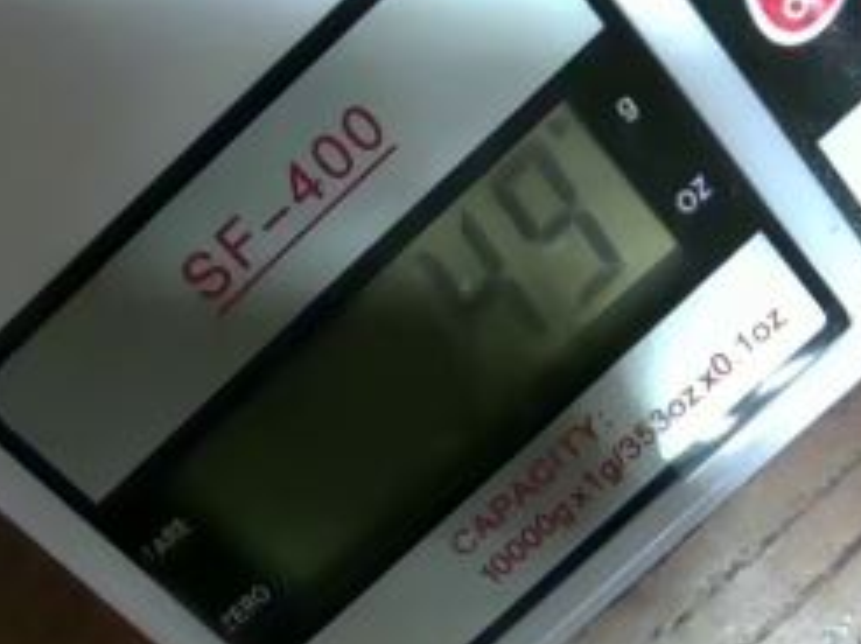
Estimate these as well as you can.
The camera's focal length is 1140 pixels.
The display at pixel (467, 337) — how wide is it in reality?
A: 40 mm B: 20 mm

B: 20 mm

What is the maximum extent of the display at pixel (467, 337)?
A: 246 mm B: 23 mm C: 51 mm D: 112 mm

C: 51 mm

